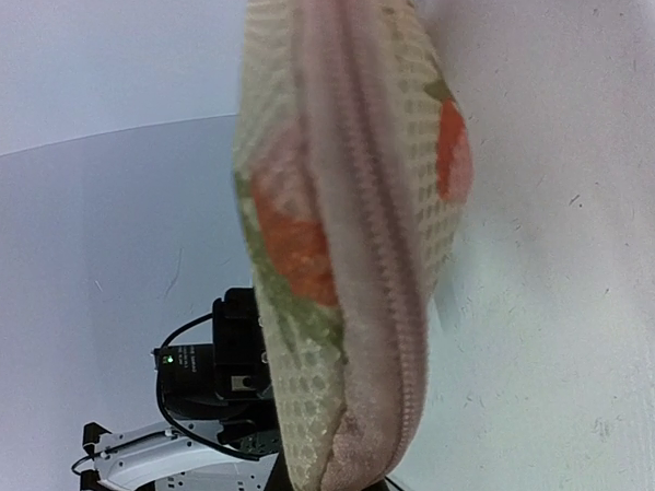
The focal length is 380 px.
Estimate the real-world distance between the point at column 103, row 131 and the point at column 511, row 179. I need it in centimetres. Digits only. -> 92.9
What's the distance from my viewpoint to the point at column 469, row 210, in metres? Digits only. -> 0.229
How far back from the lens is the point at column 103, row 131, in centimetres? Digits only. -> 79.3
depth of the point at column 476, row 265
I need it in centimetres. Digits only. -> 23.0
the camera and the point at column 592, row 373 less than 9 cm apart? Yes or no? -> no
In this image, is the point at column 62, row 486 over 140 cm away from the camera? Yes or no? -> no
